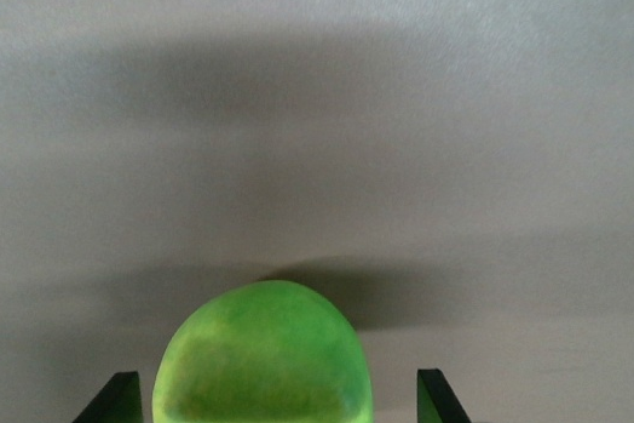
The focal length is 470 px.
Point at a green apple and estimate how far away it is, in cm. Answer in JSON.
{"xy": [263, 399], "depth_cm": 14.9}
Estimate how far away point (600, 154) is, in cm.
17.9
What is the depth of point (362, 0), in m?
0.167
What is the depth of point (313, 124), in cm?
18.3
